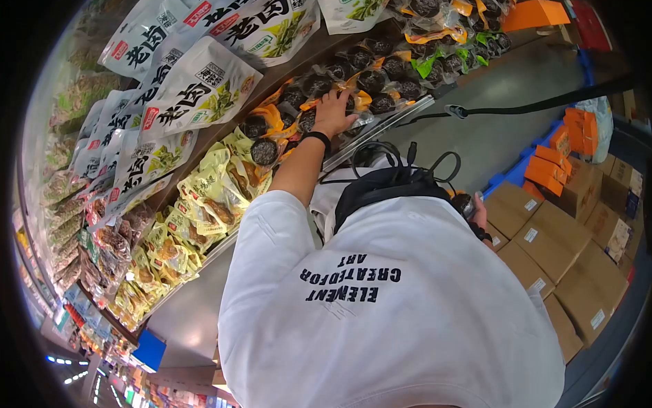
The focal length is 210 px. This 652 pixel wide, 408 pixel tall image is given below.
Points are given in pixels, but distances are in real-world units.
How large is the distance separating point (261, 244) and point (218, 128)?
0.394 m

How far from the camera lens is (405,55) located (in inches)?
18.93

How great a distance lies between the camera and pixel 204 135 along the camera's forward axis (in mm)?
482

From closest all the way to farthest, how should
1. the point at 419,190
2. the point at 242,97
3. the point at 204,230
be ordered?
the point at 419,190, the point at 242,97, the point at 204,230

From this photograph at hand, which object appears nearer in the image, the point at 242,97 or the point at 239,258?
the point at 239,258

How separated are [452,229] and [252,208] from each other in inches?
11.18

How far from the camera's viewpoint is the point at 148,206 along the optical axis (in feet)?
1.786

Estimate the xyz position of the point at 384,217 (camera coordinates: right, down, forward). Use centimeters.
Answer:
(8.6, 2.0, 30.8)

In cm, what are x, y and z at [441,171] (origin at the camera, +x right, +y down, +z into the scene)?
(85.3, -24.6, 139.8)

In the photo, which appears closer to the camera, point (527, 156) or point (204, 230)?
point (204, 230)

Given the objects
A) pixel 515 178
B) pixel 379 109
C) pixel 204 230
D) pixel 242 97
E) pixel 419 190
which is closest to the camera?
pixel 419 190

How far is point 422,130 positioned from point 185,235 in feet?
5.113

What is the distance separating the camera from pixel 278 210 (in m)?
0.292

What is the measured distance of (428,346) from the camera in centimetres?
12.9

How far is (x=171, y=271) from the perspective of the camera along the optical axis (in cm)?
67.7

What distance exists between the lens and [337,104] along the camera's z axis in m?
0.510

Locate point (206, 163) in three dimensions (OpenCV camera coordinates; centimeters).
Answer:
(-35.9, -12.0, 55.7)

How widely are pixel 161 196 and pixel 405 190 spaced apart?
0.699 m

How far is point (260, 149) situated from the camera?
1.851 ft

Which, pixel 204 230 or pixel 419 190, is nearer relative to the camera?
pixel 419 190

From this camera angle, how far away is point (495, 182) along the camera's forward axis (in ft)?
4.035

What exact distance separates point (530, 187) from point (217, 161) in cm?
191.0

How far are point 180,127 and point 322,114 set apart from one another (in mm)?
340
